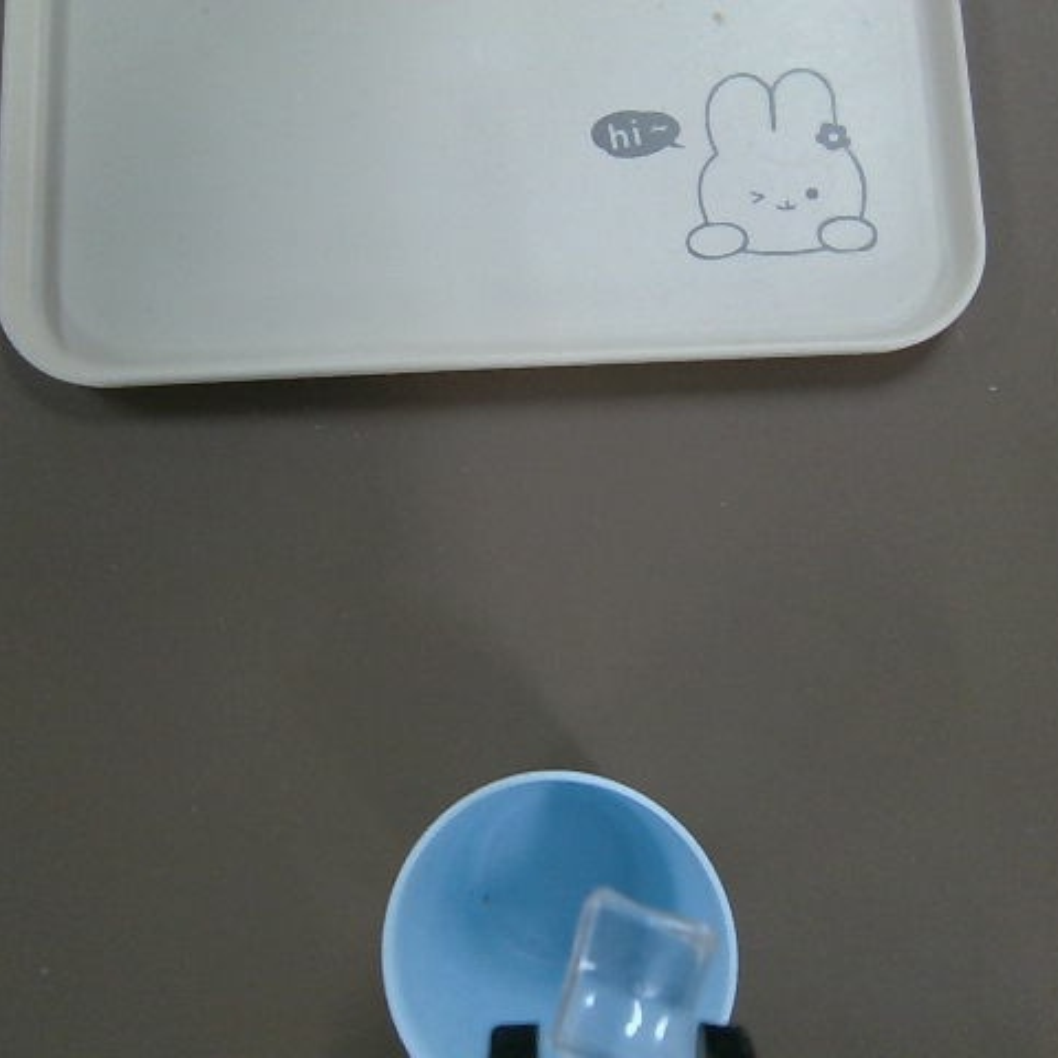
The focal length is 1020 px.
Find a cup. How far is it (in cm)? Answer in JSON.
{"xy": [494, 887], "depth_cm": 28.3}
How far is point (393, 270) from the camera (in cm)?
32.7
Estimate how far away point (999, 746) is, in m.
0.303
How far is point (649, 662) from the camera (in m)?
0.309
